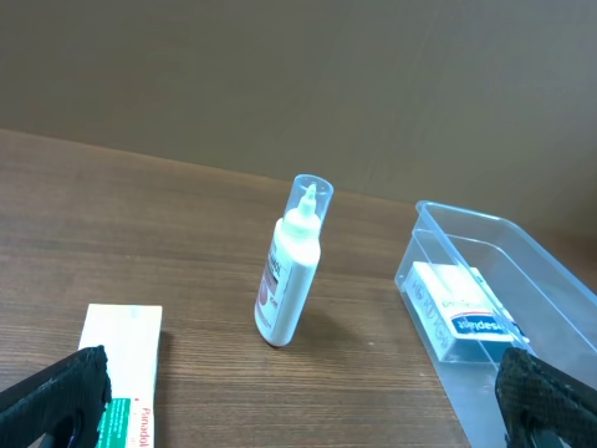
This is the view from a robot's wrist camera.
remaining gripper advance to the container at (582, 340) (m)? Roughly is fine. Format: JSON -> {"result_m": 0.20}
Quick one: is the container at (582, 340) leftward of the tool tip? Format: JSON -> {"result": false}
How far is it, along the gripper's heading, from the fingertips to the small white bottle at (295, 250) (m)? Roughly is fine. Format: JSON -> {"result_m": 0.18}
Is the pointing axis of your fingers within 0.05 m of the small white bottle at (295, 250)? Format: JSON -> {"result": false}
